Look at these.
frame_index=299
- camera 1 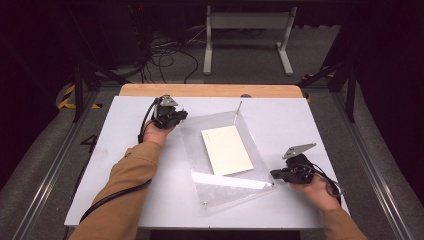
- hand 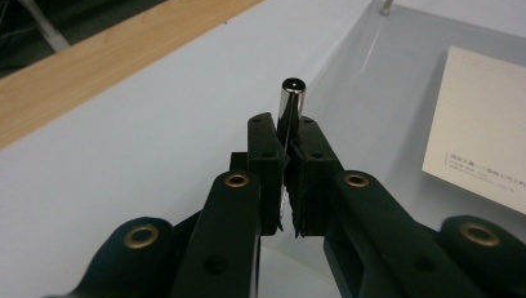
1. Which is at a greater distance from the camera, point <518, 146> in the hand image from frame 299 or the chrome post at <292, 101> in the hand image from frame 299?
point <518, 146> in the hand image from frame 299
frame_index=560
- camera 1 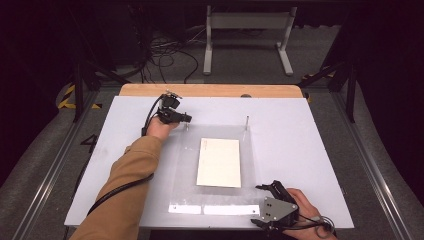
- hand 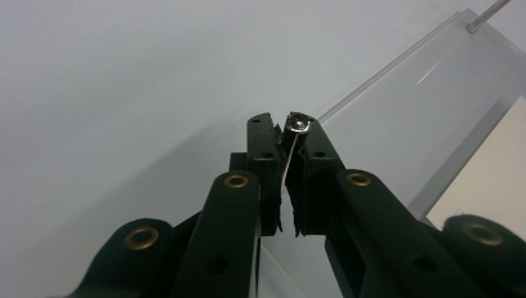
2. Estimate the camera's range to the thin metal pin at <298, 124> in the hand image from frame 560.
about 9.2 cm
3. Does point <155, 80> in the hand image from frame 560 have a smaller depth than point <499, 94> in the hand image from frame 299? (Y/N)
Y
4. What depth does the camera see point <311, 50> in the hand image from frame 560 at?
about 16.6 cm
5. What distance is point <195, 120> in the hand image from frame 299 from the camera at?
about 18.4 cm
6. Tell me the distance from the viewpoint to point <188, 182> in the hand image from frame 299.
about 16.0 cm
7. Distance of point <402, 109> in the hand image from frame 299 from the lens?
about 19.0 cm
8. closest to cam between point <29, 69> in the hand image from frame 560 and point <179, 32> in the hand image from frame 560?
point <29, 69> in the hand image from frame 560
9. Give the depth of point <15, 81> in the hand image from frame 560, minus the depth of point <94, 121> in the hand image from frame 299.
-7.0 cm
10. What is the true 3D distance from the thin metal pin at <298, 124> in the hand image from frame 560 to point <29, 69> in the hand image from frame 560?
about 11.6 cm
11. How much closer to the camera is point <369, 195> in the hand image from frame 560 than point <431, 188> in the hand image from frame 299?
8.7 cm
